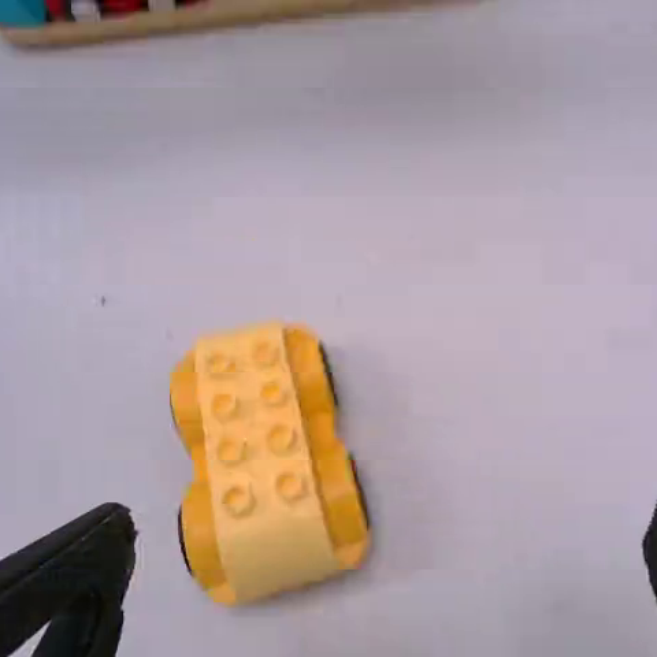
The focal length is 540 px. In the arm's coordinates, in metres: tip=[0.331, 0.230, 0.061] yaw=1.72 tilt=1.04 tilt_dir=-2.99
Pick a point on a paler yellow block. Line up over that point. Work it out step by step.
Paler yellow block: at (271, 513)
Where the gripper would land: (397, 607)
Offset right in the picture ≈ -0.038 m
Offset up in the picture ≈ 0.021 m
Picture right, in the arm's axes = (cos(yaw), sin(yaw)) = (cos(1.72), sin(1.72)) = (-0.149, 0.989)
Picture up, in the arm's axes = (-sin(yaw), cos(yaw)) = (-0.989, -0.149)
Move = offset right × picture right + offset up × picture up = -0.038 × (-0.149, 0.989) + 0.021 × (-0.989, -0.149) = (-0.015, -0.041) m
Target = tip + move = (0.331, 0.230) + (-0.015, -0.041) = (0.316, 0.189) m
Distance to move = √((-0.015)² + (-0.041)²) = 0.044 m
Lined up already (within 0.02 m)? 0.044 ≥ 0.02, so no
